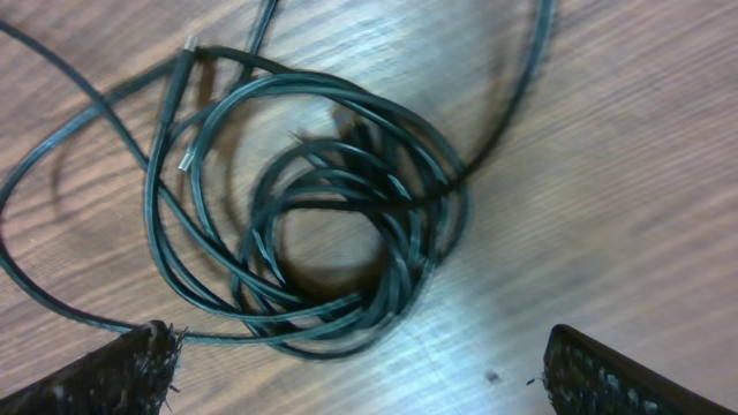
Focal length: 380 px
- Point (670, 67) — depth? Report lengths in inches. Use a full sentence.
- From where the picture was taken, point (670, 67) is about 6.0 in away.
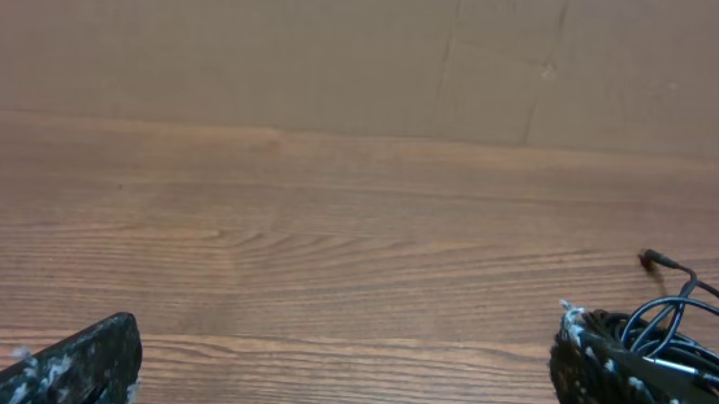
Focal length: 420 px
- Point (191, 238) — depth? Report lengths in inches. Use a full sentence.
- From where the picture was taken, point (191, 238) is about 15.1 in away.
